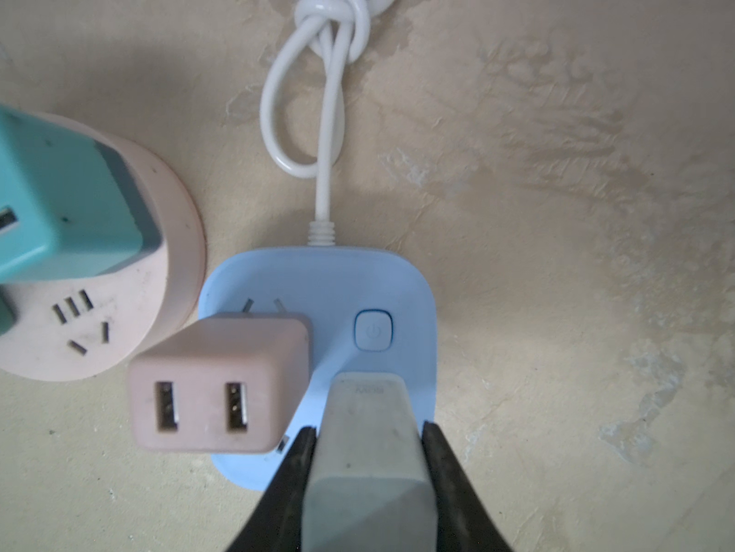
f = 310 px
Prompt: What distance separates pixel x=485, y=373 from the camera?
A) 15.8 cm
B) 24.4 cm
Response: A)

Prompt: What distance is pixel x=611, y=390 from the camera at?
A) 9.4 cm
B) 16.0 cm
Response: B)

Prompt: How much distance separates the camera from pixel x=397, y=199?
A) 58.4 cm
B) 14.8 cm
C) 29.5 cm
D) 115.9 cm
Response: B)

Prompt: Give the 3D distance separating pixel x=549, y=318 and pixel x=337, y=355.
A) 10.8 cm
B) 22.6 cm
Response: A)

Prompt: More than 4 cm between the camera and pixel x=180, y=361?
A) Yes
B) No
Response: A)

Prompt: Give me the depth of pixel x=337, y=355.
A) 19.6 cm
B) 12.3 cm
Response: B)

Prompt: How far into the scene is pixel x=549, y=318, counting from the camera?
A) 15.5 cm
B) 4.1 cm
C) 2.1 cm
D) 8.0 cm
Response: A)

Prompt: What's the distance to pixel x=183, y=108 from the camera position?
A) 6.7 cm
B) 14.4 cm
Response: B)

